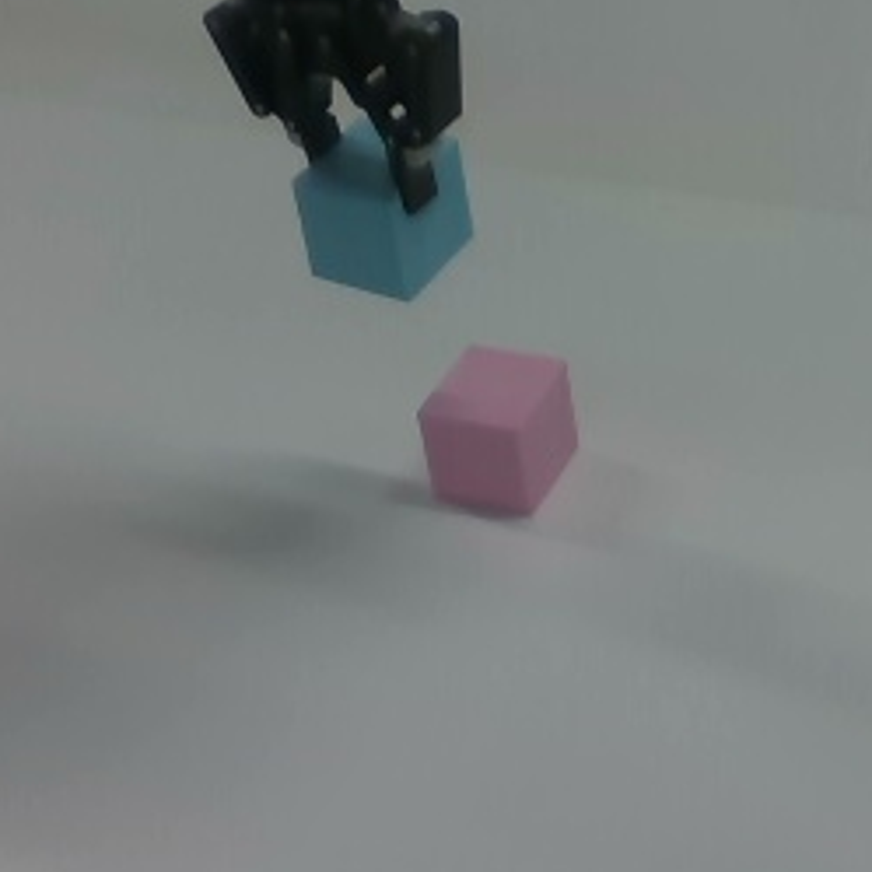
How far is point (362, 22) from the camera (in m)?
0.968
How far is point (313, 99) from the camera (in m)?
1.044
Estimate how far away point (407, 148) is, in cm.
100.7
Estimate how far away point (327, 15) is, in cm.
97.8
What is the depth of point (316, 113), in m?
1.044
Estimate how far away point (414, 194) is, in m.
1.023
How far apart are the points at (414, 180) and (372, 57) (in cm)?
6.8
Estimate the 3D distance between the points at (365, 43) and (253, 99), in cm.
9.3
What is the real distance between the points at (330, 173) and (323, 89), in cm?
4.4
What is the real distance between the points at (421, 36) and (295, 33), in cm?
7.3
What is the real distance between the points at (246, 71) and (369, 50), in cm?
8.5
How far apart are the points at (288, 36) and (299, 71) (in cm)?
2.5
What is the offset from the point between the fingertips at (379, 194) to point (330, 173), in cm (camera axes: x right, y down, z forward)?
-2.5, -1.1, 0.7
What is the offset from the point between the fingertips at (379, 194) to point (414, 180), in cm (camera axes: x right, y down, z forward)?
1.9, -0.5, -3.3
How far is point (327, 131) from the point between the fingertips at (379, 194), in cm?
4.1
